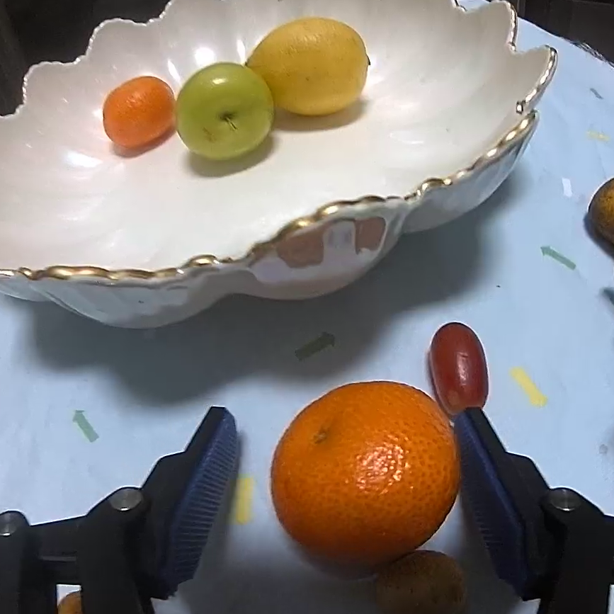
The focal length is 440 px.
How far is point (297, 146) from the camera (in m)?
0.206
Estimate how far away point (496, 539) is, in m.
0.078
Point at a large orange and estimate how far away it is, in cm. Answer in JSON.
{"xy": [367, 466], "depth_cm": 8.5}
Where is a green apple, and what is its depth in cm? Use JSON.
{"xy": [225, 107], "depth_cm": 17.5}
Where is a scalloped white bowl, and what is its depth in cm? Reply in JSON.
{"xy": [142, 239], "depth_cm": 17.5}
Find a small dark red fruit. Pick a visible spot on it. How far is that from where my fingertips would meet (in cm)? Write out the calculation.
Where the fingertips would meet: at (343, 416), depth: about 13.1 cm
Small dark red fruit: at (457, 364), depth: about 12.5 cm
Forward = object depth - fingertip depth = 12.5 - 13.1 = -0.6 cm
Right of the fingertips: about 3.3 cm
Down from the fingertips: about -1.7 cm
Distance = sqrt(forward^2 + right^2 + down^2) = sqrt((-0.6)^2 + 3.3^2 + (-1.7)^2) = 3.8 cm
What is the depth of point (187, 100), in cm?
17.3
